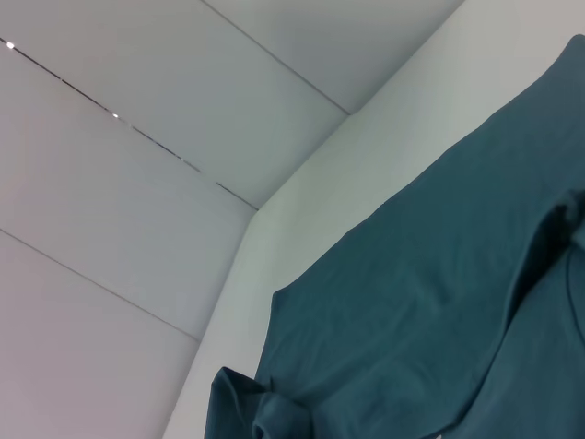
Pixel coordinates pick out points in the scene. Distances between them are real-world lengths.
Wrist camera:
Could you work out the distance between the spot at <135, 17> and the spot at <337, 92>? Around 40.5 cm
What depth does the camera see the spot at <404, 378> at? Around 46.1 cm
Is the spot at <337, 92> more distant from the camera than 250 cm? No
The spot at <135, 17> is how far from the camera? Around 106.4 cm
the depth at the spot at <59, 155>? Around 115.8 cm
